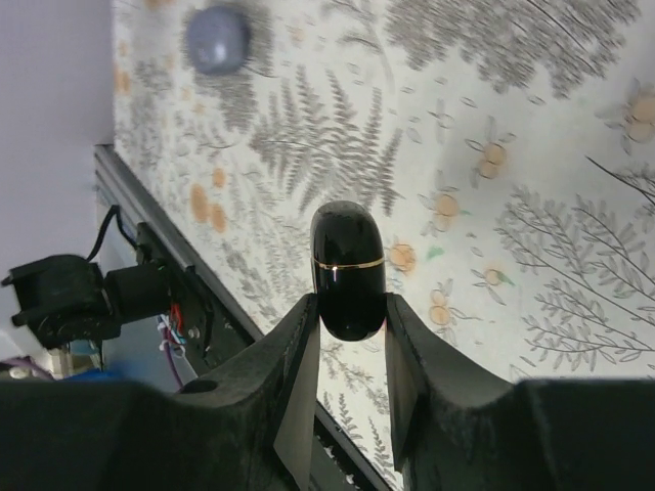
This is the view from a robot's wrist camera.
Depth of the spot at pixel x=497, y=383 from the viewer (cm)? 7.3 centimetres
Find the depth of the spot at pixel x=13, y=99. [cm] 61.9 centimetres
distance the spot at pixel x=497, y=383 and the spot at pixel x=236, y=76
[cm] 34.0 centimetres
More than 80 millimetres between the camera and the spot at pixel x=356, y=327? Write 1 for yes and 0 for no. 1
